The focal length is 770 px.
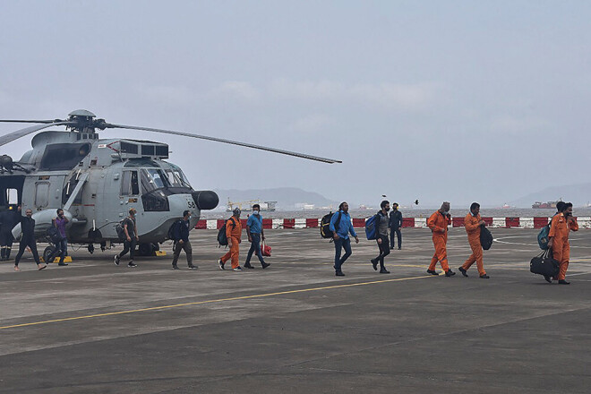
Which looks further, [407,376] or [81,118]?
[81,118]

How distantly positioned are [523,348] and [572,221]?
8173mm

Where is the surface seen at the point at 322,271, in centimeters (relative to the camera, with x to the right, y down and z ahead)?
(72, 198, 2031)

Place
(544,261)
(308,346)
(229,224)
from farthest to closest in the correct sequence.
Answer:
(229,224)
(544,261)
(308,346)

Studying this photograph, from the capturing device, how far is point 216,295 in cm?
1525

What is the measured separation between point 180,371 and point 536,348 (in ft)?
13.8

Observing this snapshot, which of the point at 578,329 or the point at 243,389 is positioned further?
the point at 578,329

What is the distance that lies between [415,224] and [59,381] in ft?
161

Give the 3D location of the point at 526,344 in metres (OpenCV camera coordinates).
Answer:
(2.82, 1.80, 9.41)

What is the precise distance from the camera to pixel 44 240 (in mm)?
25359

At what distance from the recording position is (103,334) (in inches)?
415

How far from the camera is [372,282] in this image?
1722cm

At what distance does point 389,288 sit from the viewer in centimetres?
1588

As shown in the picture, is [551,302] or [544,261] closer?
[551,302]

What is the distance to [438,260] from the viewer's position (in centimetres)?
1856

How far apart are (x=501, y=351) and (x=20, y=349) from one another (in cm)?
582

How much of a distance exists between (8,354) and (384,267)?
480 inches

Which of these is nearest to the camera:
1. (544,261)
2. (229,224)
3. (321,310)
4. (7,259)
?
(321,310)

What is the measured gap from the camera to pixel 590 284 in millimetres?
16203

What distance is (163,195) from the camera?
79.5ft

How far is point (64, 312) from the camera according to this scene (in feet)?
42.3

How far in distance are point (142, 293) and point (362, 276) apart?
5703 mm

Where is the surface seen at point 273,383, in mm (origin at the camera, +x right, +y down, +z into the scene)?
(-213, 1810, 7453)
